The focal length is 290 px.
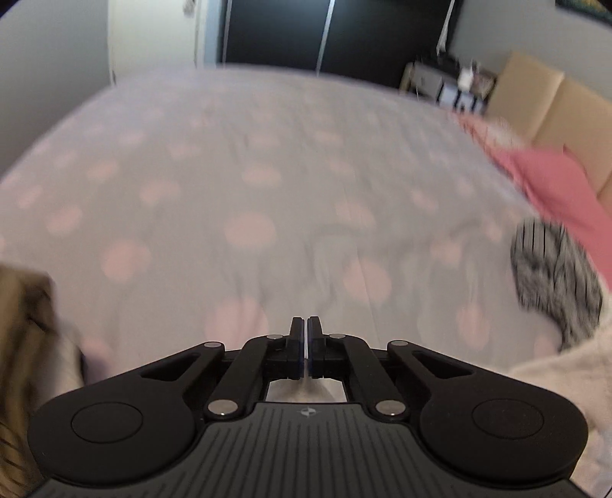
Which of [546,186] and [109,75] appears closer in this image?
[546,186]

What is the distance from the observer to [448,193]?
0.617 m

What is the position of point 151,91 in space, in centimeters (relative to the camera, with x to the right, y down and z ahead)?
(-57.8, -60.7, 81.0)

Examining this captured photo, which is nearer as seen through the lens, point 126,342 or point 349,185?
point 126,342

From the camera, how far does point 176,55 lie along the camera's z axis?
166.4cm

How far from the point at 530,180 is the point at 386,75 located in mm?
1700

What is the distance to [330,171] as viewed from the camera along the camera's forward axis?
1.874ft

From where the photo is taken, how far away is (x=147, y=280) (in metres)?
0.322

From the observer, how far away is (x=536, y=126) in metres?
0.963

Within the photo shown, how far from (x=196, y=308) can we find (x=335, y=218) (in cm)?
26.4

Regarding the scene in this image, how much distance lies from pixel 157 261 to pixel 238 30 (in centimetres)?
219.2

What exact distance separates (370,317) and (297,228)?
0.174 metres

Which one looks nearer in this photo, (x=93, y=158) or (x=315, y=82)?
(x=93, y=158)

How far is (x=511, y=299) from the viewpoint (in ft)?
1.377

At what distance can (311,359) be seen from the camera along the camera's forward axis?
0.098m

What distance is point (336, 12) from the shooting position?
155.0 cm

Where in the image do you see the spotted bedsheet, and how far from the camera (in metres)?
(249, 172), 0.518 metres

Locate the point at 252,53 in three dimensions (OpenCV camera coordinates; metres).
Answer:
(-0.437, -1.581, 1.801)
